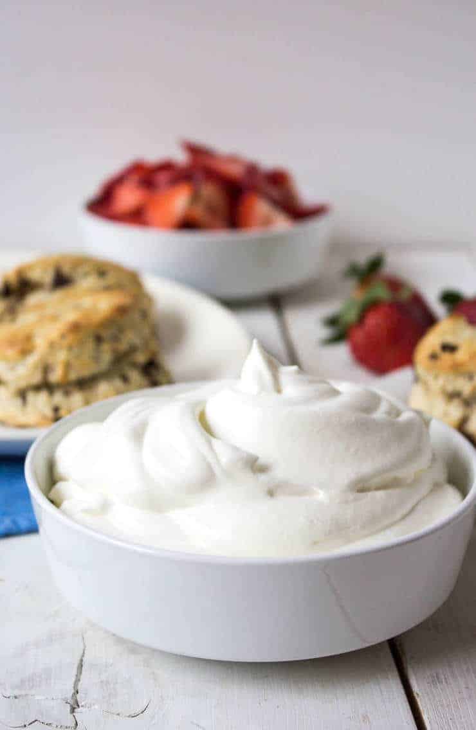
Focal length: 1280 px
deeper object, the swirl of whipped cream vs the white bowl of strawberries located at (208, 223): white bowl of strawberries
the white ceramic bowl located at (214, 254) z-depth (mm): 672
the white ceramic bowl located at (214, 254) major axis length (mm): 125
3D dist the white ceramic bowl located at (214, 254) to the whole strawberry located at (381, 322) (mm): 107
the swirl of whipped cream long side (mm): 124
